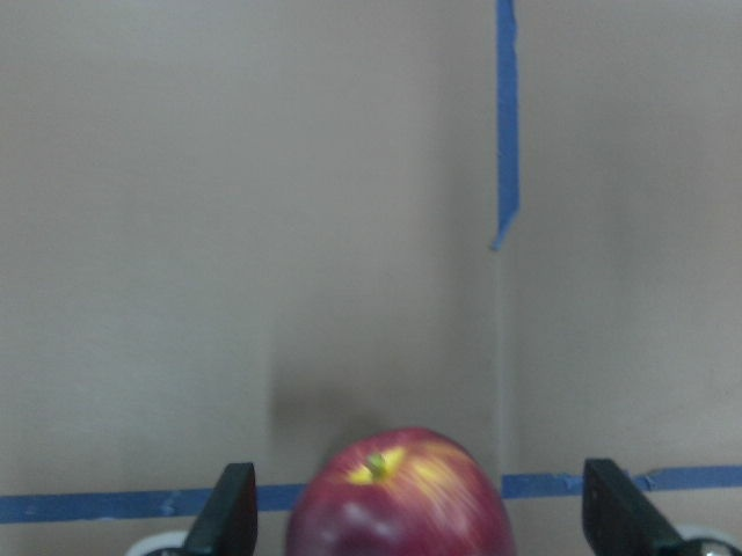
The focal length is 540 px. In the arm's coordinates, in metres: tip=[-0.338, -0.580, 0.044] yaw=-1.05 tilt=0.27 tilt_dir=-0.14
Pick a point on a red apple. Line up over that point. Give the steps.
Red apple: pixel (402, 492)
Spot straight below the gripper: (406, 462)
Gap right in the picture ≈ -0.002 m
Gap up in the picture ≈ -0.008 m
Picture right, in the arm's axes = (cos(yaw), sin(yaw)) = (cos(-1.05), sin(-1.05)) = (0.498, -0.867)
Picture up, in the arm's axes = (-sin(yaw), cos(yaw)) = (0.867, 0.498)
Move = gap right · picture right + gap up · picture up = -0.002 · (0.498, -0.867) + (-0.008) · (0.867, 0.498) = (-0.008, -0.002) m
Goal = tip + move = (-0.338, -0.580) + (-0.008, -0.002) = (-0.346, -0.582) m
Length of the move = √((-0.008)² + (-0.002)²) = 0.008 m
Lined up already (within 0.02 m)? 0.008 < 0.02, so yes
